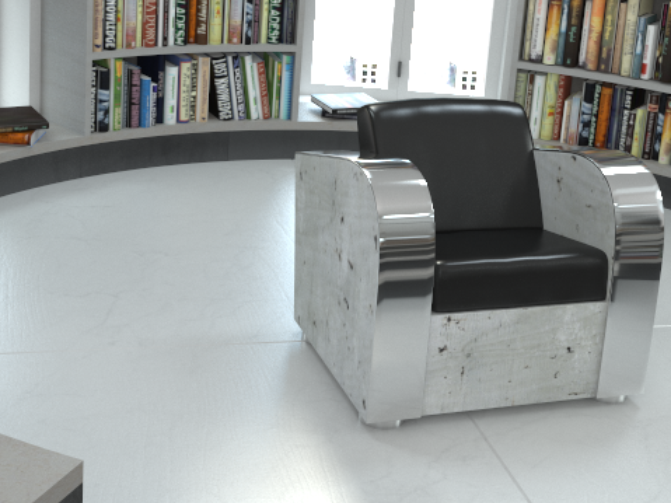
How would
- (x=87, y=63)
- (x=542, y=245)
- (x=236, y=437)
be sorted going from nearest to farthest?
(x=236, y=437)
(x=542, y=245)
(x=87, y=63)

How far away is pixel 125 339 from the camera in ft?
11.9

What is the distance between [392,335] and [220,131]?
92.8 inches

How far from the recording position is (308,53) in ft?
19.0

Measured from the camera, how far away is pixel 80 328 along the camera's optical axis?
3.69 meters

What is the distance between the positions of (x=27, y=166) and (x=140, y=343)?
144cm

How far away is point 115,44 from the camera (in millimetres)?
4920

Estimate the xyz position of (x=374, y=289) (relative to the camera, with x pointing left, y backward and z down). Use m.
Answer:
(-0.10, -3.09, 0.09)

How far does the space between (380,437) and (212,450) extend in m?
0.43

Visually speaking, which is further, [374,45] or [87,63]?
[374,45]

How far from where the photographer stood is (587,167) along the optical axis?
3.38 m

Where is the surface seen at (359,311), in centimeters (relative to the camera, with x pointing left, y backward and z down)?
(-6, -321, 15)

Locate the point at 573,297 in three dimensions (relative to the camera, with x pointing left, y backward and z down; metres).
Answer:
(-0.63, -3.30, 0.12)

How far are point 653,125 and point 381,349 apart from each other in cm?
247

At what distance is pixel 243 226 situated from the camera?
181 inches

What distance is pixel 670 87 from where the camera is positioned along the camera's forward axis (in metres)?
5.01

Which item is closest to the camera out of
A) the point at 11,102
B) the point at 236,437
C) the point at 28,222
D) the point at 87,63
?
the point at 236,437

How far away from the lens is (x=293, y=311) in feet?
12.8

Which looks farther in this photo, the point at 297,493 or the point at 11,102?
the point at 11,102

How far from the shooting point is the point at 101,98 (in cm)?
495

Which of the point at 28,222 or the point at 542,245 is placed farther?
the point at 28,222

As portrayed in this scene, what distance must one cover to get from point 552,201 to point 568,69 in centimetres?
178

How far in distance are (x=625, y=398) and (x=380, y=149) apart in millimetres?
971
